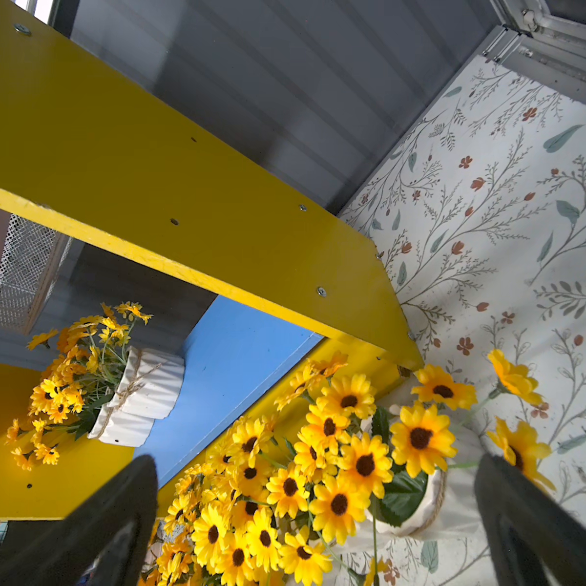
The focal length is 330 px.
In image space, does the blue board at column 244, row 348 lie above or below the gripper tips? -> Above
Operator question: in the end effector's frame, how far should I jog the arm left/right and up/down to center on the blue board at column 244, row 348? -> Left by 9.3 centimetres and down by 13.9 centimetres
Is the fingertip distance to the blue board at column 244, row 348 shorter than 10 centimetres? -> No
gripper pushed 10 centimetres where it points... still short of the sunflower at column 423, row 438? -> No
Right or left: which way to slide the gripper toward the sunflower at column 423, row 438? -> Right
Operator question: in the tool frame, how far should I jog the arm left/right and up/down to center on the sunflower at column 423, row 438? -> Right by 5.5 centimetres and down by 6.6 centimetres
